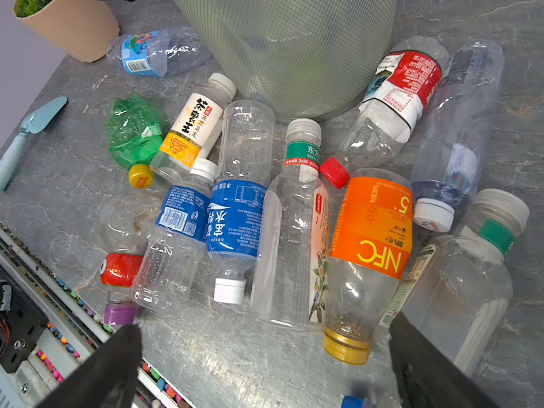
pixel (521, 8) depth from viewpoint ... 33.2 cm.
d(the yellow-white-label bottle located at (191, 129), the orange-label bottle located at (372, 233)) ... 24.2 cm.
larger camera distance pixel (51, 136) or the orange-label bottle located at (372, 233) ... Pixel (51, 136).
